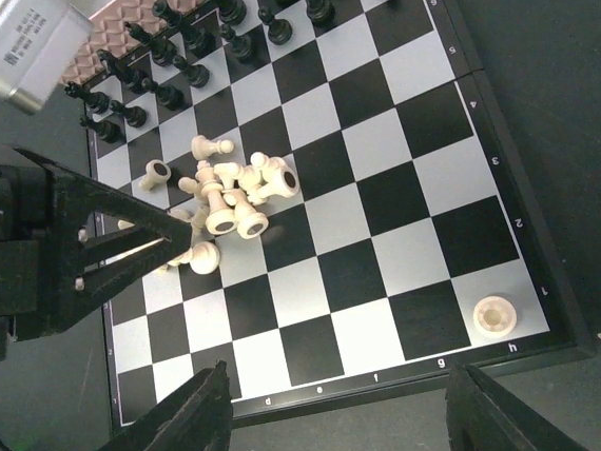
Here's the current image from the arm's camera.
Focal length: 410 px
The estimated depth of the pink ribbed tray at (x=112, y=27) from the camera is 11.7 in.
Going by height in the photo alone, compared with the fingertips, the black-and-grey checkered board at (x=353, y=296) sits higher.
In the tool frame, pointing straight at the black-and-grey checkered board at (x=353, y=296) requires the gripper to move down.
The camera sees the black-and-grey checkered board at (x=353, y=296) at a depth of 8.3 in.
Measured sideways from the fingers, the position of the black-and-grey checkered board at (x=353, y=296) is 0.4 in to the right.
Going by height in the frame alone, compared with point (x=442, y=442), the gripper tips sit higher.
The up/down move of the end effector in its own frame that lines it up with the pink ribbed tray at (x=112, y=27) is 3.3 in up.
